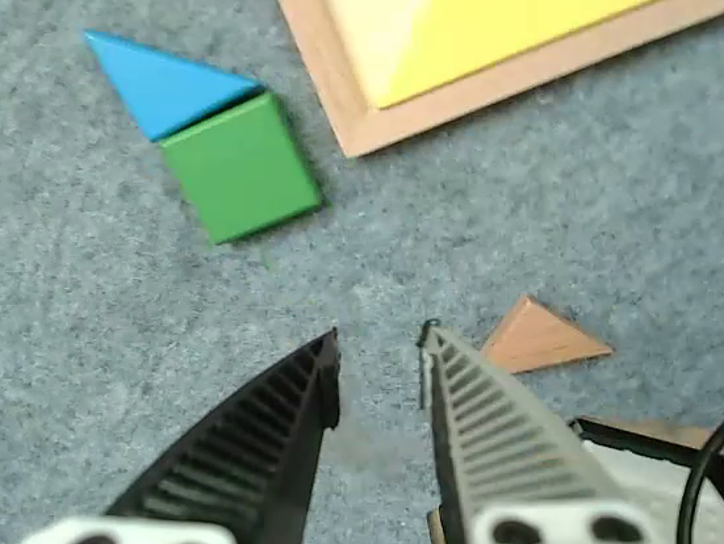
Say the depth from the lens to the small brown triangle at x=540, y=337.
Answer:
roughly 18.6 centimetres
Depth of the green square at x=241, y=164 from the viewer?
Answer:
roughly 16.7 centimetres
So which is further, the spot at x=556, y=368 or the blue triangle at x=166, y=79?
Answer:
the spot at x=556, y=368
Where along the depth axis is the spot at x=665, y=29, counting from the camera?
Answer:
roughly 15.0 centimetres
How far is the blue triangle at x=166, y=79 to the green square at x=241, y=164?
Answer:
roughly 2.9 centimetres
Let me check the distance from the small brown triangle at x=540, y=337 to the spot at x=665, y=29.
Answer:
roughly 9.2 centimetres
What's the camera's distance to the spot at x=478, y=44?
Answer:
roughly 15.3 centimetres
